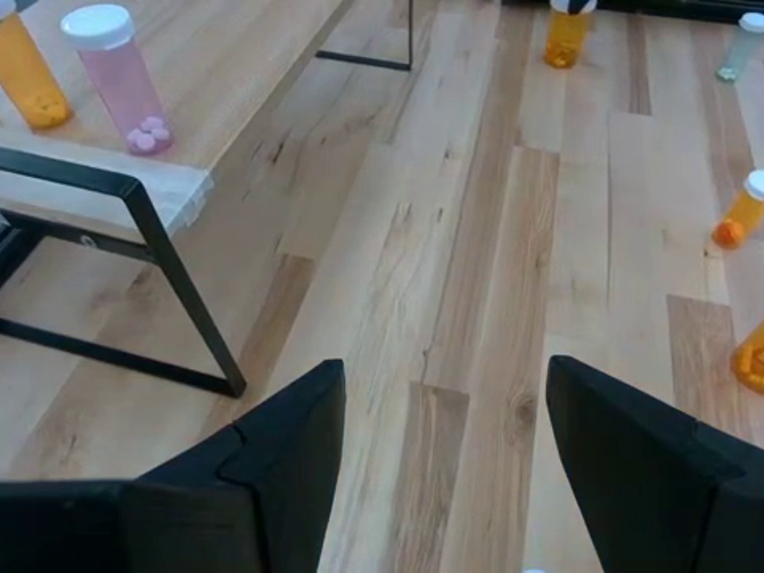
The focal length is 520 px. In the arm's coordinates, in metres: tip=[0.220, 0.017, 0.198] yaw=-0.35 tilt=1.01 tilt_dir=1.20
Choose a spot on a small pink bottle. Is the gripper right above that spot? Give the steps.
Small pink bottle: pixel (97, 26)
Where the gripper would land: (407, 569)
Error right in the image ≈ -0.133 m
Error up in the image ≈ 0.159 m
Image right, in the arm's axes = (cos(yaw), sin(yaw)) = (cos(-0.35), sin(-0.35)) = (0.939, -0.343)
Image up, in the arm's axes = (-sin(yaw), cos(yaw)) = (0.343, 0.939)
Move = error right × image right + error up × image up = -0.133 × (0.939, -0.343) + 0.159 × (0.343, 0.939) = (-0.070, 0.195) m
Goal = tip + move = (0.220, 0.017) + (-0.070, 0.195) = (0.150, 0.212) m
Distance to move = √((-0.070)² + 0.195²) = 0.207 m
Lined up (within 0.02 m)? 0.207 ≥ 0.02, so no
